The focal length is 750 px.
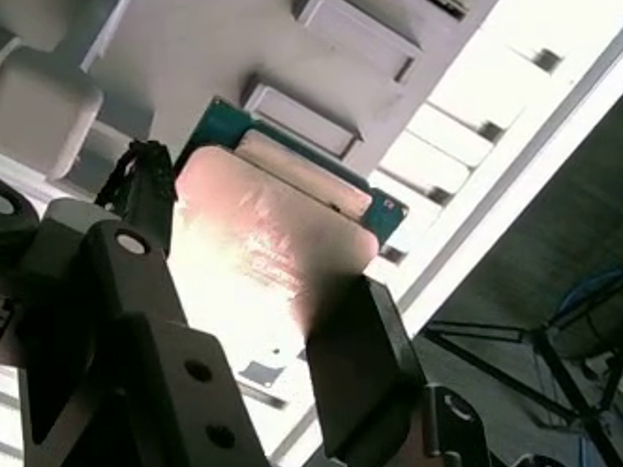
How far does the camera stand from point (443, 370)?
1538 mm

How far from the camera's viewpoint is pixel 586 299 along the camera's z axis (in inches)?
54.48

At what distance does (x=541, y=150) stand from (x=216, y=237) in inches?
11.03

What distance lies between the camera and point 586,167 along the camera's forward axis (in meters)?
1.37

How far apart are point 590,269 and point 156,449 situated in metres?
1.49

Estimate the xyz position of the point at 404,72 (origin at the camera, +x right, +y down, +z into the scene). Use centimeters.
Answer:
(4.0, -7.1, 34.4)

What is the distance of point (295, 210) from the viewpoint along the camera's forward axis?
14.8cm

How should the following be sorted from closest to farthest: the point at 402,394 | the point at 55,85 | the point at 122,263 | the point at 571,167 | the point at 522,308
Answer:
the point at 122,263
the point at 402,394
the point at 55,85
the point at 571,167
the point at 522,308

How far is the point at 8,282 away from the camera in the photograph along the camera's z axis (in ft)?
0.33

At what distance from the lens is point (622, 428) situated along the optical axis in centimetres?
114.8

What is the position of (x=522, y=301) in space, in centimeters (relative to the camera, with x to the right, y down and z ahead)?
(40.0, 13.3, 149.2)

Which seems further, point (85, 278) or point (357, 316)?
point (357, 316)

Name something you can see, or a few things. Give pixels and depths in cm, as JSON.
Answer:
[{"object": "cpu", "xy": [267, 241], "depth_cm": 15.1}]

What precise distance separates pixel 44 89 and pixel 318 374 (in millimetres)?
113

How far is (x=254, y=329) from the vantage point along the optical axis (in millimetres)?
160

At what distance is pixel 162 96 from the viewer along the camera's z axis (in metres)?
0.35

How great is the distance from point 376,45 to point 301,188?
20.6 cm
